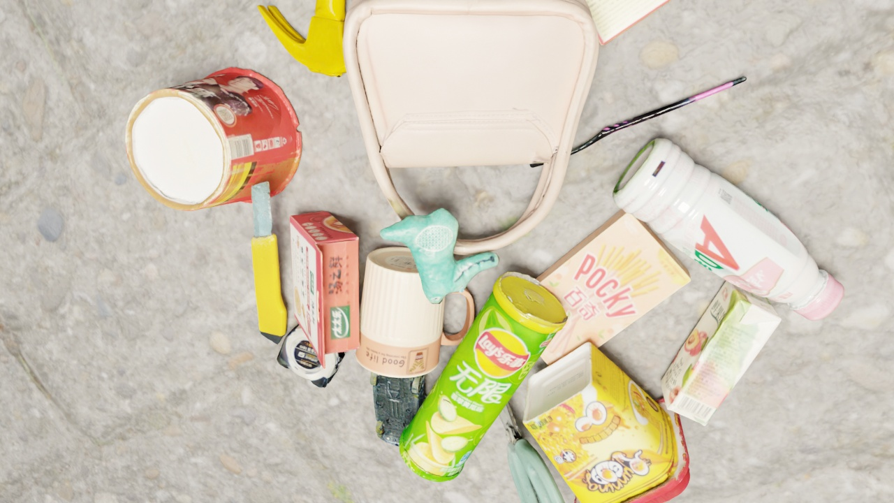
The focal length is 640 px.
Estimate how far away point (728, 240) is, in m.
0.498
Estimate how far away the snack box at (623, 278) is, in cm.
59.8
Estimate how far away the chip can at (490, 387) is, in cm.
60.6
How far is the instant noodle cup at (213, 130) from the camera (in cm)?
61.3
